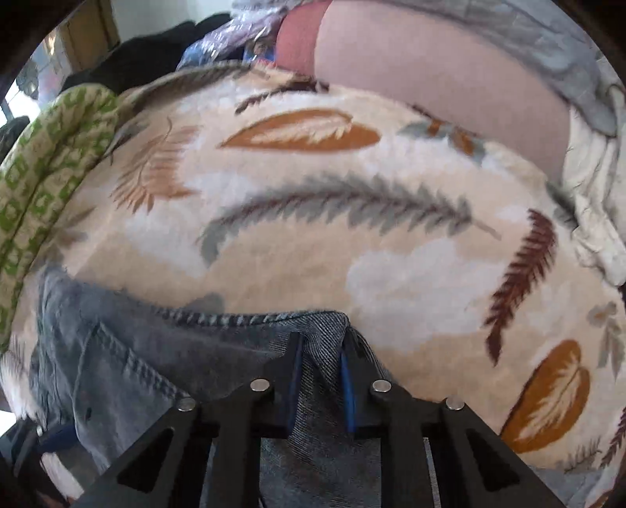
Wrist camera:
**Question:** distance camera point (241, 226)
**Answer:** 18.4 cm

**Question:** distance camera point (483, 238)
**Answer:** 17.9 cm

**Question:** distance camera point (227, 359)
**Answer:** 11.3 cm

**Question:** distance camera point (339, 184)
**Answer:** 20.5 cm

**Question:** distance camera point (482, 368)
**Answer:** 12.8 cm

**Question:** distance camera point (350, 394)
**Answer:** 7.3 cm

**Question:** how far away is point (423, 195) from the camera in this shot
**Answer:** 20.1 cm

